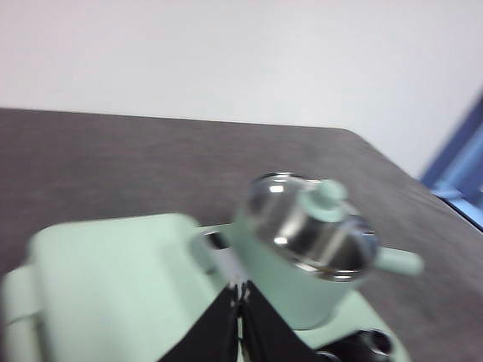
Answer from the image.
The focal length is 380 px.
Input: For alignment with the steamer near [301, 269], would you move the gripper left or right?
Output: right
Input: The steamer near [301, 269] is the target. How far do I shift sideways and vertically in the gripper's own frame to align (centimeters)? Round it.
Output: 6 centimeters to the right / 11 centimeters down
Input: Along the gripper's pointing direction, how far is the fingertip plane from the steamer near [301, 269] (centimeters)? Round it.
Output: 20 centimeters
